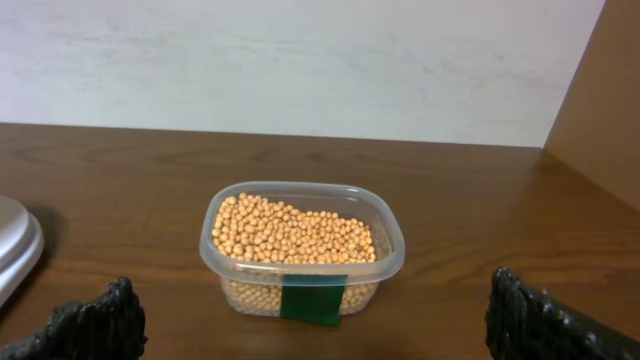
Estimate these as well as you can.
> Estimate the straight-line distance from the gripper tips to the scale at pixel (3, 228). Round it.
33 centimeters from the fingertips.
